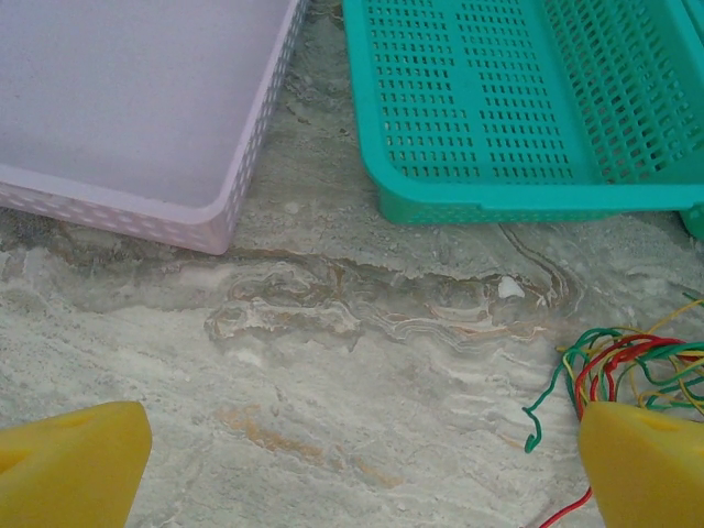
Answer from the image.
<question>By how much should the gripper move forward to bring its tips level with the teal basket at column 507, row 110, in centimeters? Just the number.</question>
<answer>35.0</answer>
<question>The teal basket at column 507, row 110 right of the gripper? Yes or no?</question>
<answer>yes</answer>
